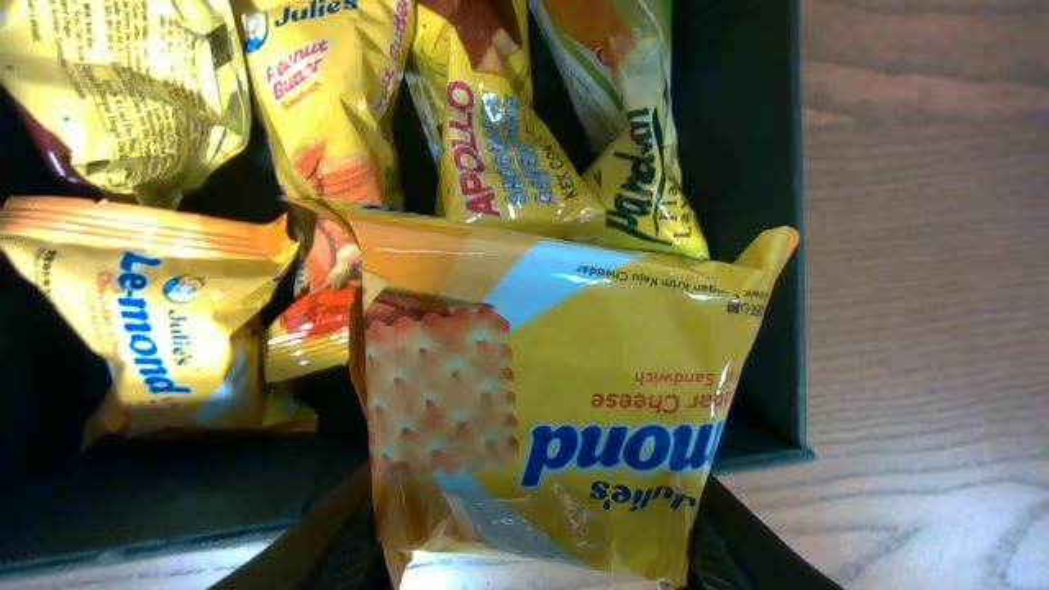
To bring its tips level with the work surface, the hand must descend 9.9 centimetres.
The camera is 19.0 centimetres above the work surface.
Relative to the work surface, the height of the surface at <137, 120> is 2.9 centimetres.
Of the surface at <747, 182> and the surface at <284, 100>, the surface at <747, 182> is higher.
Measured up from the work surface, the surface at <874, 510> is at 0.0 centimetres.
